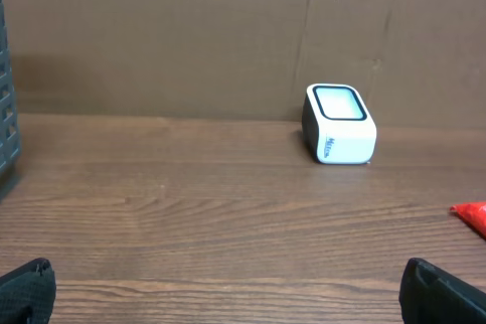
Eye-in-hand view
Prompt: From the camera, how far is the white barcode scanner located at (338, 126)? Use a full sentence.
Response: The z-distance from the camera to the white barcode scanner located at (338, 126) is 48 centimeters.

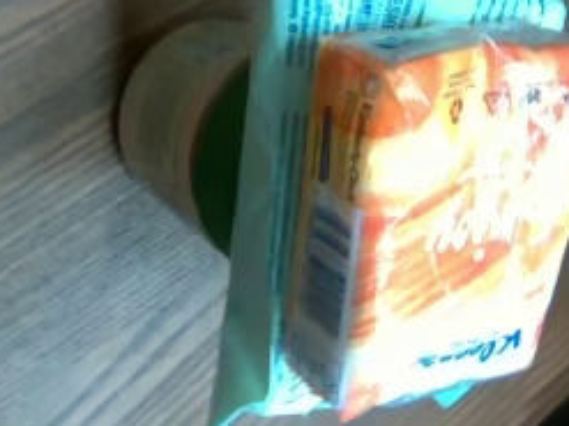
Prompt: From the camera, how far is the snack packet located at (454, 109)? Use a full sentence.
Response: The z-distance from the camera to the snack packet located at (454, 109) is 13 centimeters.

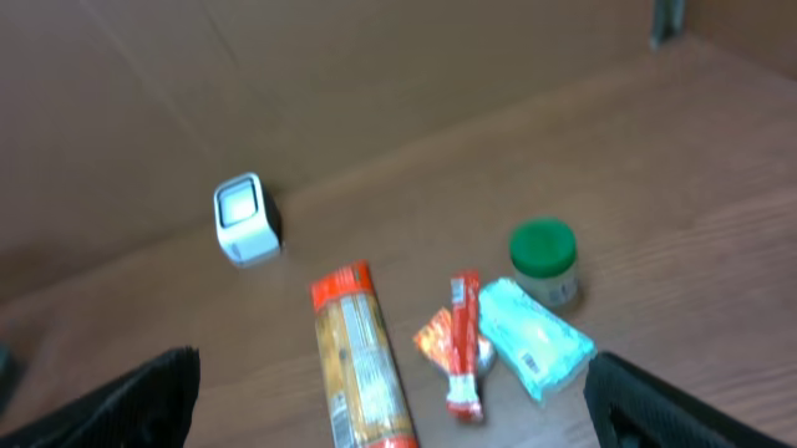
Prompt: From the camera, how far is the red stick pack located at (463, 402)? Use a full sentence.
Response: The z-distance from the camera to the red stick pack located at (463, 402) is 38 centimeters.

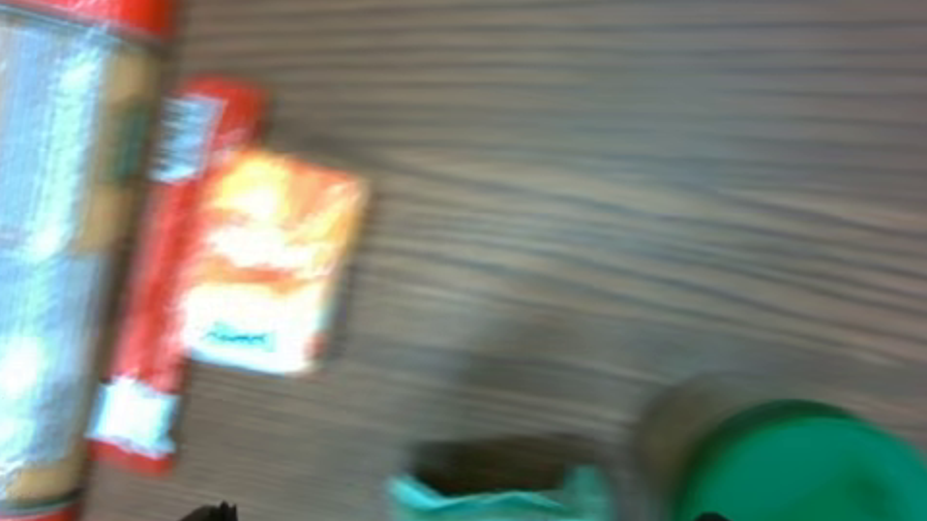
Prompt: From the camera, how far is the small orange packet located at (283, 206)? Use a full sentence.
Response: The z-distance from the camera to the small orange packet located at (283, 206) is 22 centimeters.

